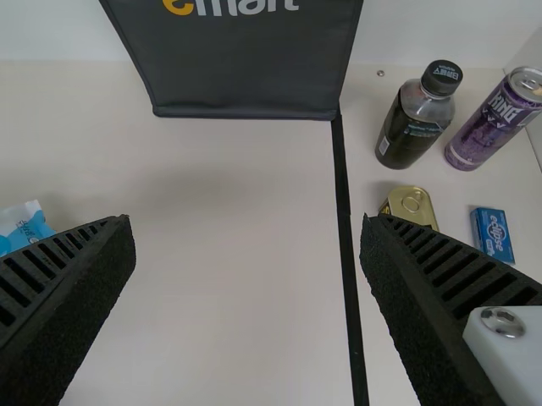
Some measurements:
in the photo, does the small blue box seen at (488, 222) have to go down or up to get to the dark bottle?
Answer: Up.
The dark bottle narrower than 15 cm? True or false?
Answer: True.
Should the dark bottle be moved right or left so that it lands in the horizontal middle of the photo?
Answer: Left.
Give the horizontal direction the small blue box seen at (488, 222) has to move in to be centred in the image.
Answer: Left.
